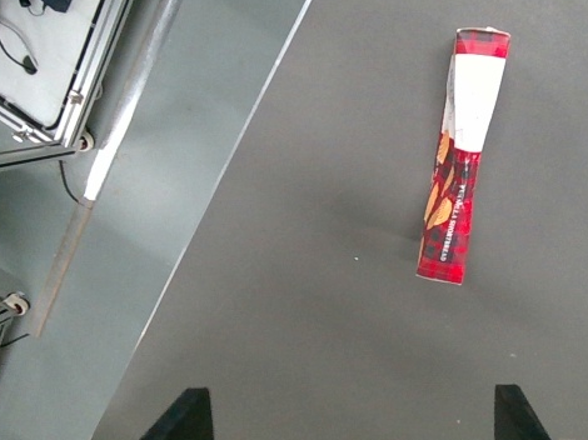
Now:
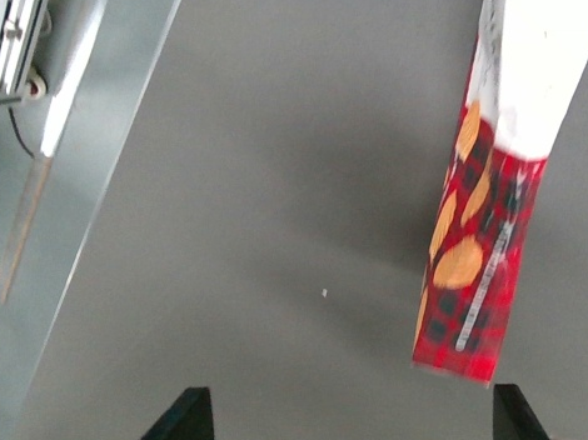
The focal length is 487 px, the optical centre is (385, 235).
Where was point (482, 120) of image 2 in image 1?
[450, 139]
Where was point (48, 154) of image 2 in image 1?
[90, 199]
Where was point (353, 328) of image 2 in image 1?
[375, 282]
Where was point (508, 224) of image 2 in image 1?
[463, 185]
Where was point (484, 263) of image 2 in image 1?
[452, 208]
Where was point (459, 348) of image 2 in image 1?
[443, 259]
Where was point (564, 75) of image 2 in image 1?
[484, 112]
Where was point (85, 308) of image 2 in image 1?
[188, 281]
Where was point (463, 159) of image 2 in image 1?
[441, 163]
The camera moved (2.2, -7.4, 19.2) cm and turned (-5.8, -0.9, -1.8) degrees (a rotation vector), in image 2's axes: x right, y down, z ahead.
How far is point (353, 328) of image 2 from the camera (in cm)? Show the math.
Same point in image 1: (375, 282)
Lens distortion: small
Corrected for the turn = (375, 282) rotated by (5.8, 0.9, 1.8) degrees = (382, 232)
Parallax in y = 232 - 328 = -96 px
Pixels from centre = 232 - 235 = -3 px
Depth = (focal length · move down - pixels from centre · move ahead) / parallax = (487 · (-7.4) - (-3) · 19.2) / (-96) = (-3603.8 - (-57.6)) / (-96) = -3546.2 / (-96) = 36.9 cm
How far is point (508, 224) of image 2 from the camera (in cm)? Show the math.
Same point in image 1: (463, 185)
Lens distortion: small
Corrected for the turn = (463, 185) rotated by (5.8, 0.9, 1.8) degrees = (474, 137)
Parallax in y = 137 - 224 = -87 px
Pixels from centre = 137 - 235 = -98 px
Depth = (focal length · move down - pixels from centre · move ahead) / parallax = (487 · (-7.4) - (-98) · 19.2) / (-87) = (-3603.8 - (-1881.6)) / (-87) = -1722.2 / (-87) = 19.8 cm
